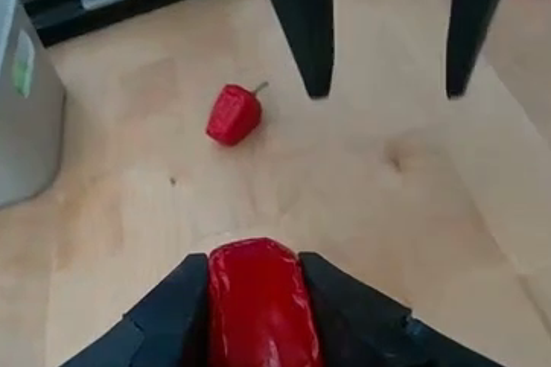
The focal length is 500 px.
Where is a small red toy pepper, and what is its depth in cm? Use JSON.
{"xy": [235, 114], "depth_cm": 29.5}
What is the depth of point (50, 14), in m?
0.430
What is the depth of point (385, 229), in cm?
24.9
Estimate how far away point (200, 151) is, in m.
0.314
